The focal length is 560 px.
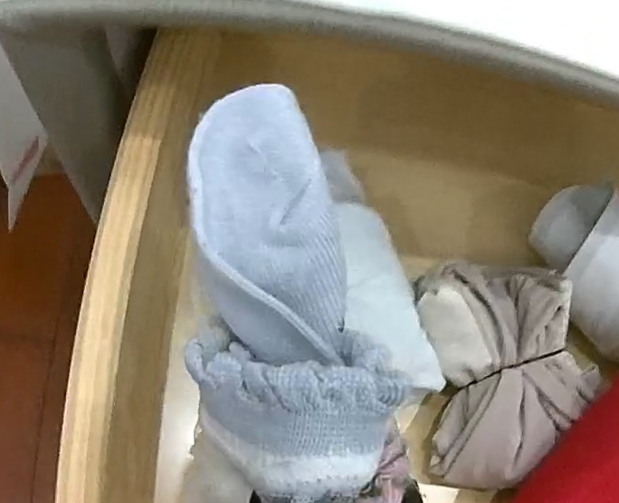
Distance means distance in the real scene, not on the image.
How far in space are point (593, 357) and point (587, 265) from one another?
0.179 ft

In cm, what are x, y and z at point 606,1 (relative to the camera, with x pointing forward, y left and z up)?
(15.0, -9.4, 8.6)

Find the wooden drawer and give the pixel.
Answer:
(90, 354)

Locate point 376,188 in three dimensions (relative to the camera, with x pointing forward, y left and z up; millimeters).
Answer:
(273, -33, 32)

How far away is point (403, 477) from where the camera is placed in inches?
4.00

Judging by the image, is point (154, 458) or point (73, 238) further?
point (73, 238)

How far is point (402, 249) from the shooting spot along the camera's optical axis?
26.2 centimetres

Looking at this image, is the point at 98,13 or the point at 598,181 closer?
the point at 98,13

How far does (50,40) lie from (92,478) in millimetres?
131

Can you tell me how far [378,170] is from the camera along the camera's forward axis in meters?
0.277

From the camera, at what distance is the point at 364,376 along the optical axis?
0.102 m

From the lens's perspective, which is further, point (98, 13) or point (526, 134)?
point (526, 134)

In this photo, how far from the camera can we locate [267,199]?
104 millimetres

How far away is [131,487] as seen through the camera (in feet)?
0.577

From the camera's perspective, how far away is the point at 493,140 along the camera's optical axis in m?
0.294

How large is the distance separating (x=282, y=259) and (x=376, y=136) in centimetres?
19.5

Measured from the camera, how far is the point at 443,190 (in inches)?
10.93
